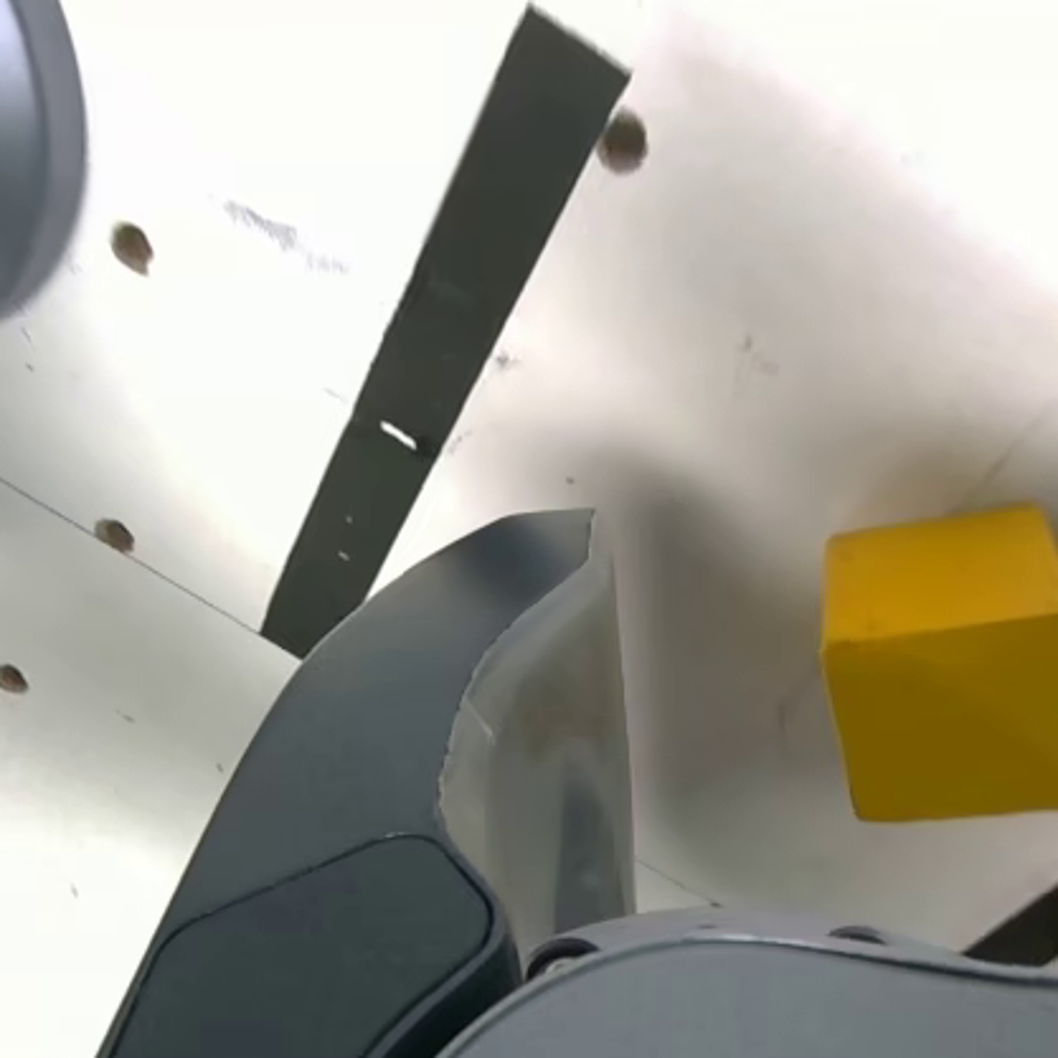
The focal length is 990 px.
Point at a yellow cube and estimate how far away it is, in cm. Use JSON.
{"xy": [952, 627], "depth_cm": 15.5}
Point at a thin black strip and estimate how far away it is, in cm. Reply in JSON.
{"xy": [551, 95], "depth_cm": 16.5}
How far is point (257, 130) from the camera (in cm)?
17.8
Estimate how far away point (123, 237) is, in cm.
19.4
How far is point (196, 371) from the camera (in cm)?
20.6
